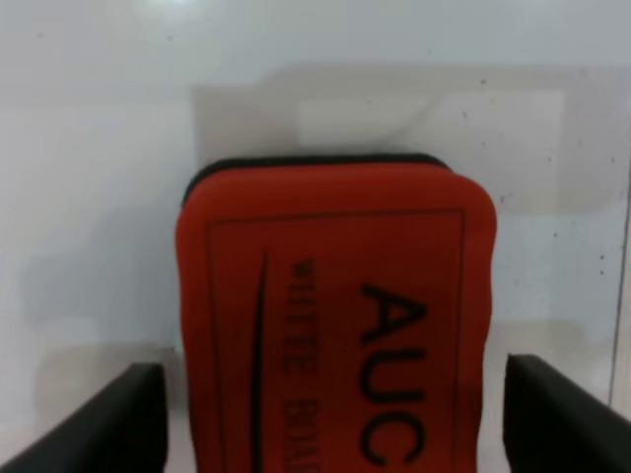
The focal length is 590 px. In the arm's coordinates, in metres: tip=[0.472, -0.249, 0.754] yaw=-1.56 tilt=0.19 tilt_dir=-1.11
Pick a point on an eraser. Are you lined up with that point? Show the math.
Eraser: at (335, 315)
Going straight down, the gripper lands at: (336, 393)
Offset right in the image ≈ 0.000 m
Offset up in the image ≈ 0.017 m
Image right, in the arm's axes = (cos(yaw), sin(yaw)) = (cos(-1.56), sin(-1.56)) = (0.011, -1.000)
Image up, in the arm's axes = (-sin(yaw), cos(yaw)) = (1.000, 0.011)
Move = offset right * image right + offset up * image up = 0.000 * (0.011, -1.000) + 0.017 * (1.000, 0.011) = (0.017, 0.000) m
New position = tip + move = (0.472, -0.249) + (0.017, 0.000) = (0.489, -0.249) m
Distance to move = sqrt(0.017^2 + 0.000^2) = 0.017 m
Lined up (within 0.02 m)? 0.017 < 0.02, so yes
